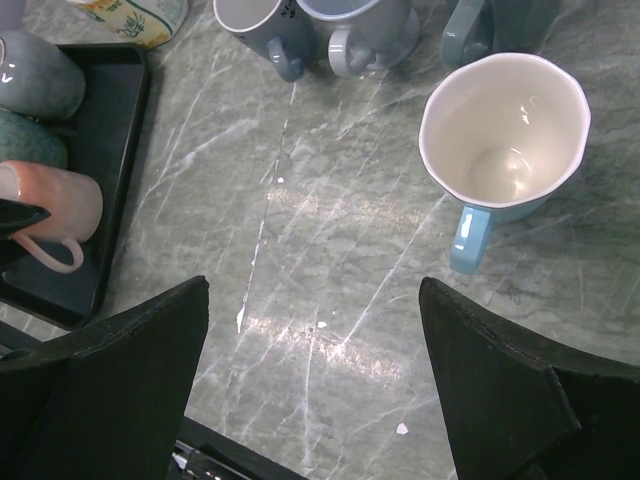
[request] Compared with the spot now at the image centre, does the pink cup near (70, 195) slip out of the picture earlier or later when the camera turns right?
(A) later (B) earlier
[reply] (B) earlier
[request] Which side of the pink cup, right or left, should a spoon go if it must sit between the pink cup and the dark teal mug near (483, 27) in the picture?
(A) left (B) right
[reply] (B) right
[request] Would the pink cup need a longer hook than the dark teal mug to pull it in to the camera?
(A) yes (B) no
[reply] (A) yes
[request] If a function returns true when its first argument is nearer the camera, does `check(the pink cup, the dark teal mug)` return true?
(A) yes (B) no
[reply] (B) no
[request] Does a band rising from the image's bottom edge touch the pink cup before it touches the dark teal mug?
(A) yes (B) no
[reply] (A) yes
